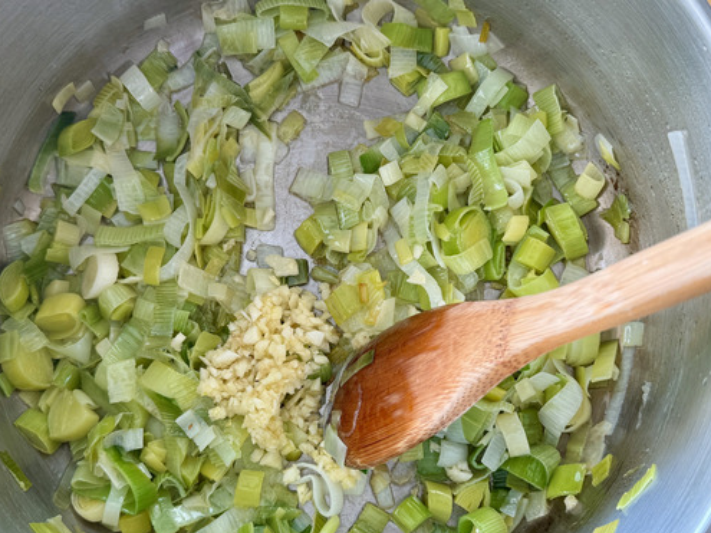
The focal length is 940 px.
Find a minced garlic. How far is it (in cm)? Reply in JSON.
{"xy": [270, 367], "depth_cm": 31.3}
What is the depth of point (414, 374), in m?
0.295
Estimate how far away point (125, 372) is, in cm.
31.8
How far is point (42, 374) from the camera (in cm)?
32.1
